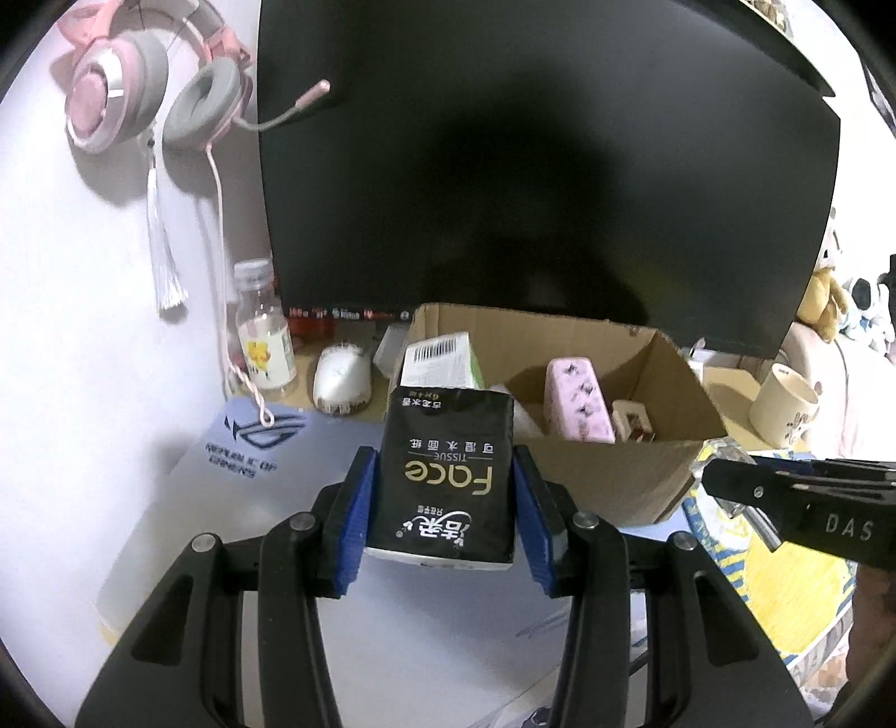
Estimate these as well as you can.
<question>If the white mouse were in the middle of the frame, which direction, right or left, would the camera turn to put the pink tissue pack there instead?
a: right
b: left</question>
<answer>a: right</answer>
<question>If a crop box centered on the pink tissue pack were slid until it was centered on the small bottle at pixel (262, 327), would it slide left or right?
a: left
b: right</question>
<answer>a: left</answer>
